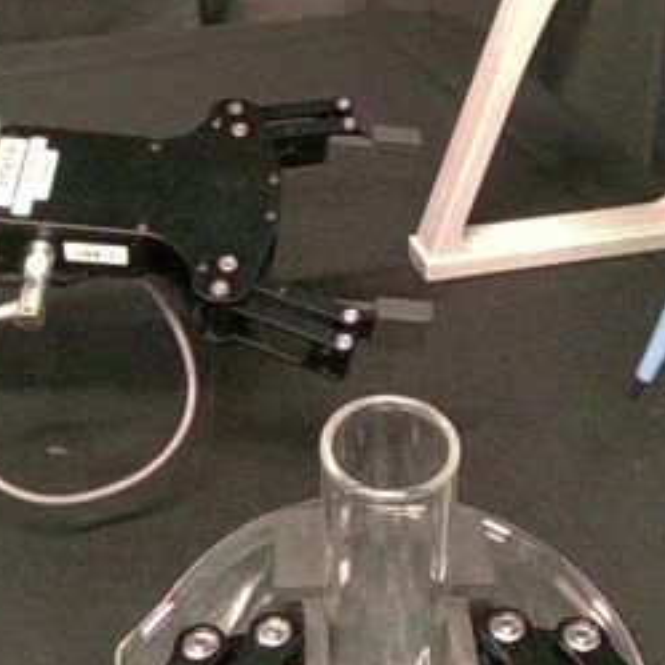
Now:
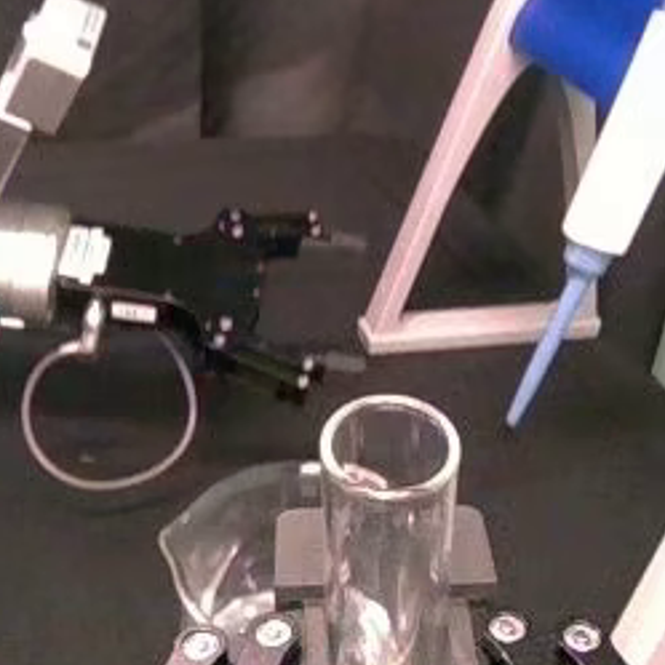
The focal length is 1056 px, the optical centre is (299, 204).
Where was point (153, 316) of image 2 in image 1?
[125, 257]
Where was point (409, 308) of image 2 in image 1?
[475, 220]
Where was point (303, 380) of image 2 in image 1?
[343, 338]
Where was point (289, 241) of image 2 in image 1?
[313, 140]
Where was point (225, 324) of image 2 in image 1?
[227, 264]
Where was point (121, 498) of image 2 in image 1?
[98, 511]
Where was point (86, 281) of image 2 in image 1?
[24, 213]
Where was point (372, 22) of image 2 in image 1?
out of view
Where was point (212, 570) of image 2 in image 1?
out of view
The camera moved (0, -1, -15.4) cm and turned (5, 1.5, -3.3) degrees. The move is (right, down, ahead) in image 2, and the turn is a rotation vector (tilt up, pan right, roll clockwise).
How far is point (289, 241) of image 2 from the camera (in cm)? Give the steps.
In image 1: (313, 140)
Lens distortion: small
With the camera's turn undone = (313, 140) rotated by (-5, -1.5, 3.3) degrees = (286, 232)
Disparity in y = 232 − 241 = -9 px, too small to triangulate
Depth by eye ≈ 53.7 cm
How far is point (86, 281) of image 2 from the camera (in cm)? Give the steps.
In image 1: (24, 213)
Lens distortion: small
With the camera's turn undone = (24, 213) rotated by (-5, -1.5, 3.3) degrees = (-10, 289)
Disparity in x = -10 − 86 = -96 px
Pixels from centre = -10 − 299 = -309 px
Depth = (focal length × move right − pixels from centre × move ahead) / disparity = (1056 × 0 − (-309) × (-15.4)) / (-96) = (0 − 4758.6) / (-96) = -4758.6 / (-96) = 49.6 cm
